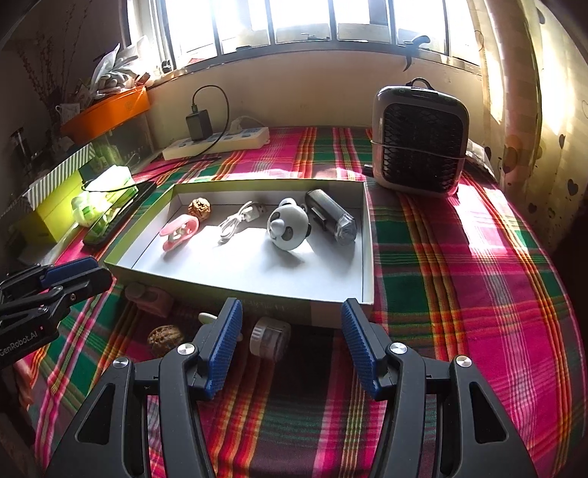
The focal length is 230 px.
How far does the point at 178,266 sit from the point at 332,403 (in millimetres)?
183

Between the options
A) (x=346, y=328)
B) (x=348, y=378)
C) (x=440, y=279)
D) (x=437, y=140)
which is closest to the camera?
(x=346, y=328)

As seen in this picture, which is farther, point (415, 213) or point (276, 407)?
point (415, 213)

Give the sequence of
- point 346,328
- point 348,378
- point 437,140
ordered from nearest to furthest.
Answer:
point 346,328, point 348,378, point 437,140

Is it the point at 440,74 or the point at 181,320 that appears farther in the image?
the point at 440,74

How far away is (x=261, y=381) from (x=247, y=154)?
382mm

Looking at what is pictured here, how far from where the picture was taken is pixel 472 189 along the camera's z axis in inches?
10.86

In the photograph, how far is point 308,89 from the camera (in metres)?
0.459

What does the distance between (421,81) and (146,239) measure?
399 millimetres

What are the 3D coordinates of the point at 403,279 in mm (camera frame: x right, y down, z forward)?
(91, 33, 178)

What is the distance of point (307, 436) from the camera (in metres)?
0.100

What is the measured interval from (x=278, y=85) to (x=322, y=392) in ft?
1.872

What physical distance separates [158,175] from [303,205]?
0.302m

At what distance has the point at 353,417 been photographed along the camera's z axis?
106 mm

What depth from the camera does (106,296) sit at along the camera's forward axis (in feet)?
0.620

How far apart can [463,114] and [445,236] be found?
0.138 meters

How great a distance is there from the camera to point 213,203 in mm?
284

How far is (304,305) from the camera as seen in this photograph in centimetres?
13.5

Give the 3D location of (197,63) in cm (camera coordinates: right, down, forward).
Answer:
(-24.2, -44.9, 43.1)

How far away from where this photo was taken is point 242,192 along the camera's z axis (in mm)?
266

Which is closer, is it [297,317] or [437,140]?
[297,317]

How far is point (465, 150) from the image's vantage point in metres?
0.199

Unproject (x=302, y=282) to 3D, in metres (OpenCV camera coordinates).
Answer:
(0.007, 0.035, 0.186)
